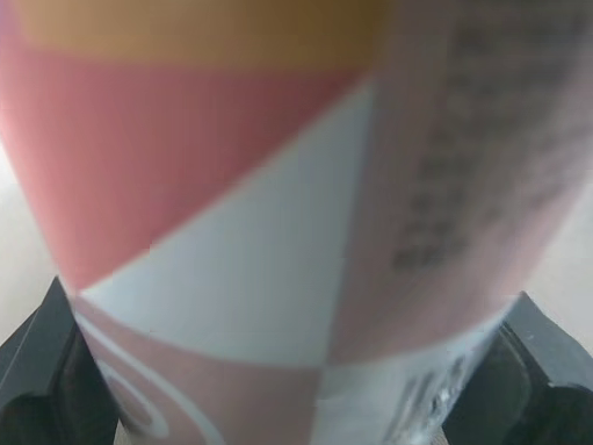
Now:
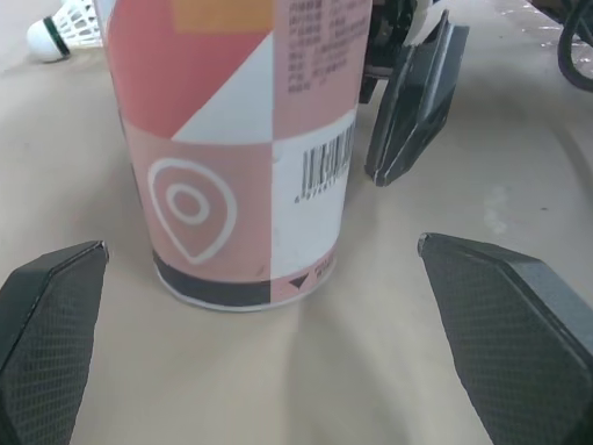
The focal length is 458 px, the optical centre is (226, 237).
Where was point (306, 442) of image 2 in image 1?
out of view
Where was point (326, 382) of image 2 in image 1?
out of view
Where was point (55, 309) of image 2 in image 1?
on the gripper
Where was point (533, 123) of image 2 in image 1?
out of view
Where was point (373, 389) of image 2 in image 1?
out of view
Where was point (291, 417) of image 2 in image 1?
out of view
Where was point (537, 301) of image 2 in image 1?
on the gripper
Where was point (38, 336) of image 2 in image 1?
on the gripper
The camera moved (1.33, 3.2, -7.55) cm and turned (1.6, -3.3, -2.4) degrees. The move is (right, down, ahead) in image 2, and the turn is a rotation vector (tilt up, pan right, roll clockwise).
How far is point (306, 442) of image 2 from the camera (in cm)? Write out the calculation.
Match in image 1: out of view, so can't triangulate
Depth by eye ≈ 10.8 cm
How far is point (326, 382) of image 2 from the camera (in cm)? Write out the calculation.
Match in image 1: out of view, so can't triangulate
Depth by eye ≈ 12.0 cm
